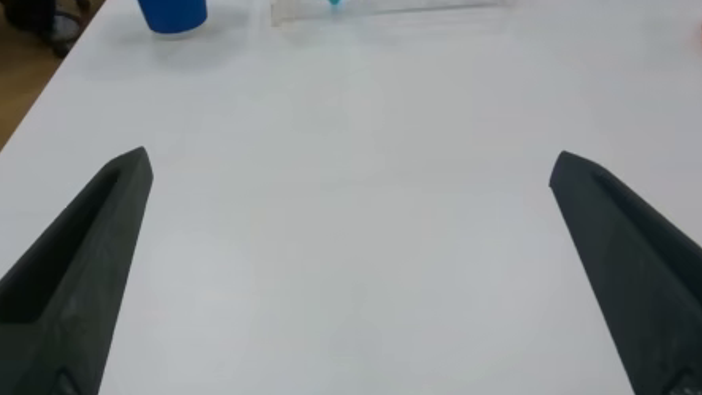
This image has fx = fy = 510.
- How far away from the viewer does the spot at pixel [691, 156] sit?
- Relative to the camera, the spot at pixel [691, 156] sits at a depth of 343 millimeters.
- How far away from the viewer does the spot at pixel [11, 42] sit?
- Relative to the camera, the spot at pixel [11, 42] sits at a depth of 2048 millimeters.
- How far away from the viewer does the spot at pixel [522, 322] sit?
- Relative to the camera, the spot at pixel [522, 322] sits at a depth of 257 millimeters.
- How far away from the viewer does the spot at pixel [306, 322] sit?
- Relative to the camera, the spot at pixel [306, 322] sits at a depth of 257 millimeters.
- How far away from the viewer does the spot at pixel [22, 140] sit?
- Relative to the camera, the spot at pixel [22, 140] sits at a depth of 368 millimeters.
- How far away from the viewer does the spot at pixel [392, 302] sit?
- Relative to the camera, the spot at pixel [392, 302] sits at a depth of 266 millimeters.
